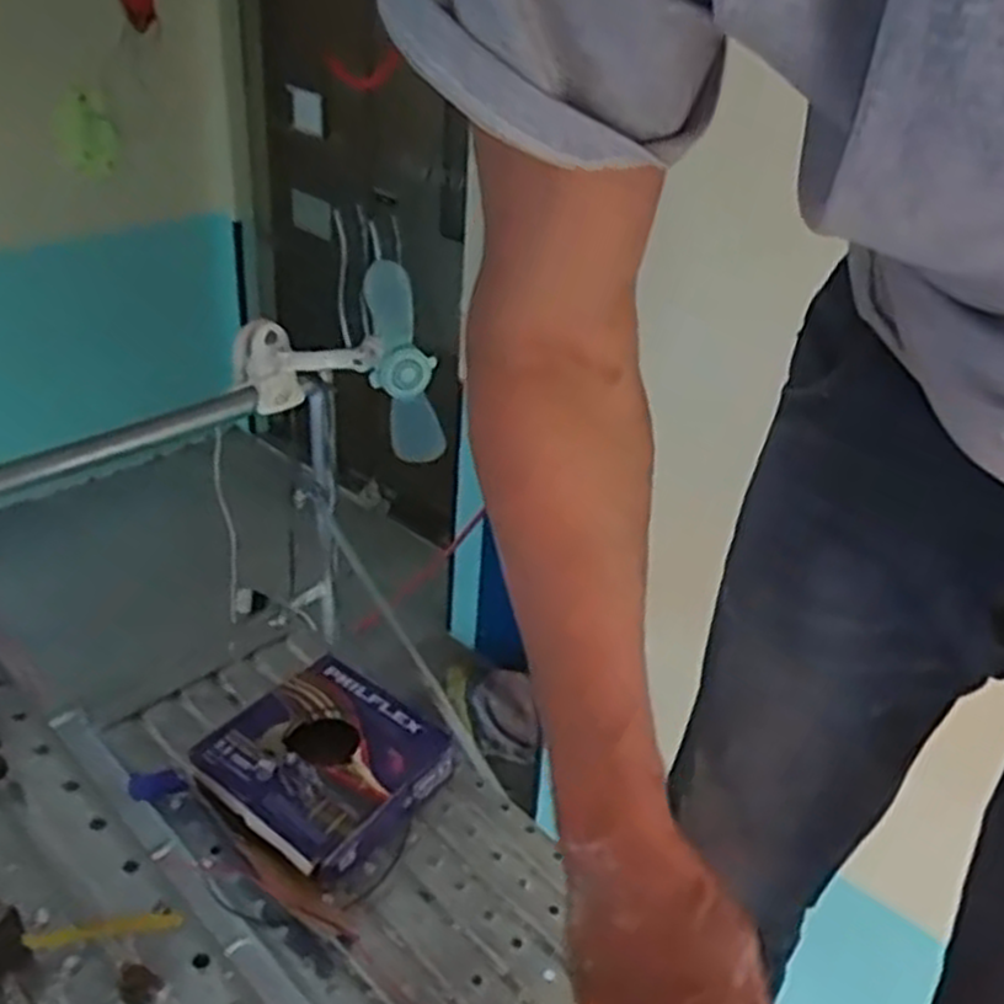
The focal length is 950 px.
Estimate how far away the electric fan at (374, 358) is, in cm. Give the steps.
Edge pixels: (232, 358), (437, 359)
Real span ~ 29.7 cm
Span in the image = sqrt((437 - 232)**2 + (359 - 358)**2) = 205 px
Depth = focal length * real span / span in the image = 950 * 29.7 / 205 = 137.6 cm
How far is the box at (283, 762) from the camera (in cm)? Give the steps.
Edge pixels: (250, 829), (395, 698)
Real span ~ 26.9 cm
Span in the image = sqrt((395 - 250)**2 + (829 - 698)**2) = 195 px
Depth = focal length * real span / span in the image = 950 * 26.9 / 195 = 131.1 cm
